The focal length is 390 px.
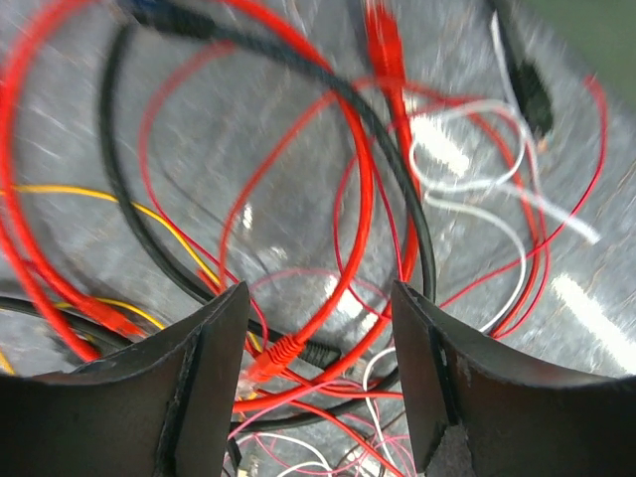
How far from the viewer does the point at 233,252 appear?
0.204m

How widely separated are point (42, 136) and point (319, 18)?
0.460ft

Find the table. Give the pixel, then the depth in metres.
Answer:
(586,298), 0.220 metres

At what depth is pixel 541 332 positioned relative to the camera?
22.7cm

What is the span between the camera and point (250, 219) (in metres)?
0.198

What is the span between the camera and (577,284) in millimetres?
217

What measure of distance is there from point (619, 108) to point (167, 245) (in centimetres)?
23.4

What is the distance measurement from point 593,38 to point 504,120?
0.050 meters

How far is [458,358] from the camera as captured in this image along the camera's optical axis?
75 mm

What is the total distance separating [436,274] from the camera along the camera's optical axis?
0.693 ft

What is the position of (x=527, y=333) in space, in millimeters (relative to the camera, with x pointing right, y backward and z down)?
(119, -226, 55)

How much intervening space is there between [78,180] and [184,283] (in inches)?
2.83

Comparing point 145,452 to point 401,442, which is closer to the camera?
point 145,452

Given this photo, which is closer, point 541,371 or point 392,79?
point 541,371

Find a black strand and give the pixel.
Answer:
(425, 253)

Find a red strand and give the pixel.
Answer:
[364,189]

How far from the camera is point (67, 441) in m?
0.048

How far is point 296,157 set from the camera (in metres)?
0.189

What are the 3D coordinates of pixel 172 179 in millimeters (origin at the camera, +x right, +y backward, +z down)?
(-74, -190, -30)

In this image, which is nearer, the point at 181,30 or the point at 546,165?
the point at 181,30
